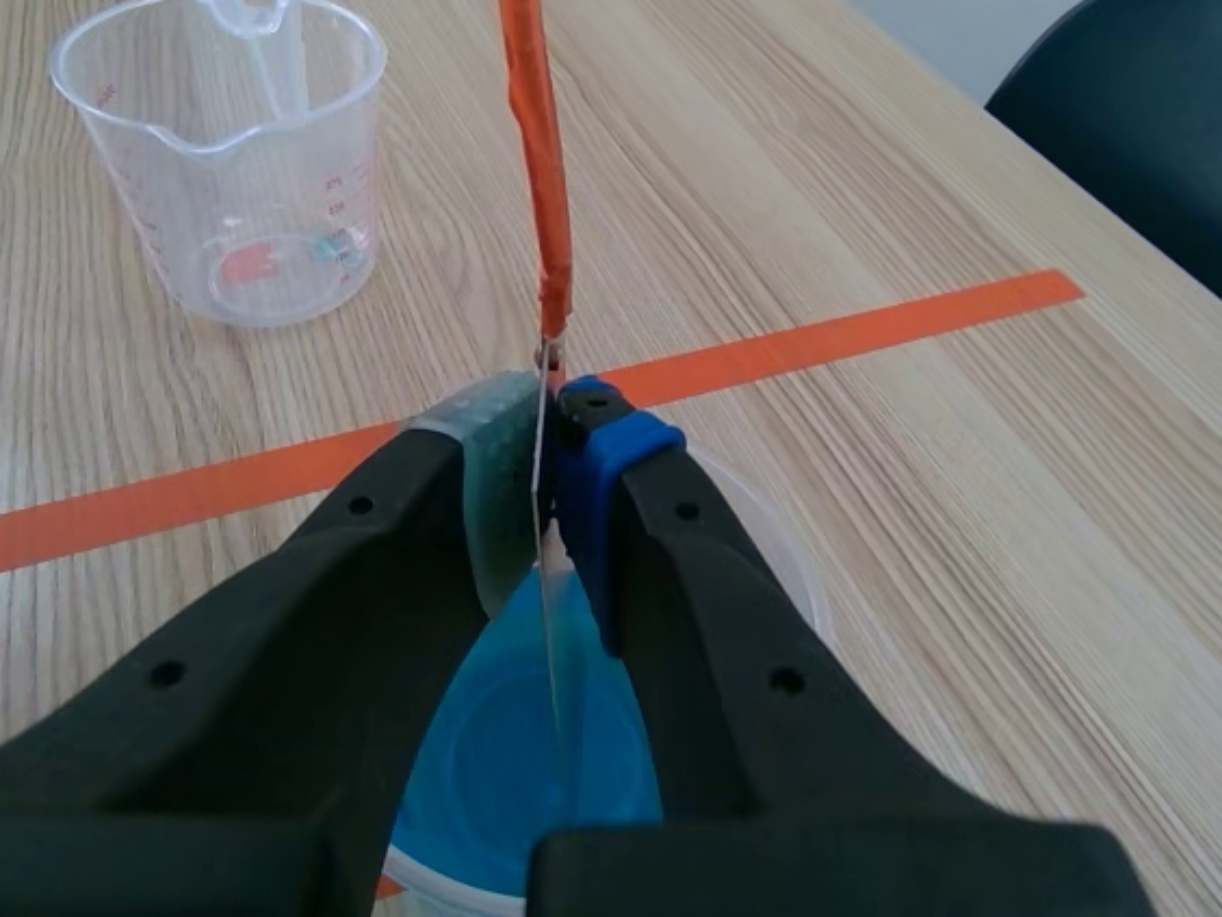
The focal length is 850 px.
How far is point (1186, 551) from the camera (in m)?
0.279
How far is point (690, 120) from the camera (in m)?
0.425
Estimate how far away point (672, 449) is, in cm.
10.3
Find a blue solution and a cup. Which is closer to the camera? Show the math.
Blue solution: pixel (495, 755), depth ≈ 20.6 cm
Cup: pixel (235, 148), depth ≈ 22.8 cm
Depths: 20.6 < 22.8
Closer to the camera: blue solution
